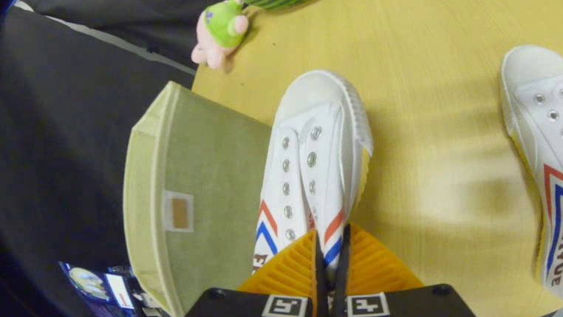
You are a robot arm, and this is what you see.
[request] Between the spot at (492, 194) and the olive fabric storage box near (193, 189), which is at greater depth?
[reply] The olive fabric storage box near (193, 189).
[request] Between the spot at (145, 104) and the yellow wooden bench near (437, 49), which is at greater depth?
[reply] The spot at (145, 104).
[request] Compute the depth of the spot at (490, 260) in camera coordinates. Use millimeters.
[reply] 122mm.
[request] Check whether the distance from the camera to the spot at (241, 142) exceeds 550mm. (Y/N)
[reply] N.
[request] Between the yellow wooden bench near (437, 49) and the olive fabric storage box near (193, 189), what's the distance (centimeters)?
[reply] 30.1cm.
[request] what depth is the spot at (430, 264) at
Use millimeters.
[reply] 163mm.
